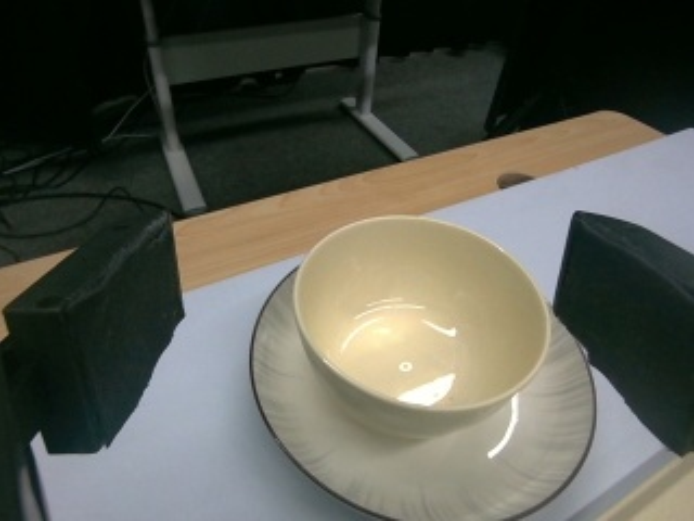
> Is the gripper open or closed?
The gripper is open.
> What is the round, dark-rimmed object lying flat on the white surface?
A plate
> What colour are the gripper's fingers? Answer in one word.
Black
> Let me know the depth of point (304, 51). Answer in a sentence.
The estimated depth of point (304, 51) from the camera is 62.1 in.
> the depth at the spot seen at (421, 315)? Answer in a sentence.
In this image, the depth of the spot seen at (421, 315) is roughly 11.6 in.
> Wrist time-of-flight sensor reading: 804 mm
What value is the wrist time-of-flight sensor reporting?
The wrist time-of-flight sensor is reporting 804 mm.
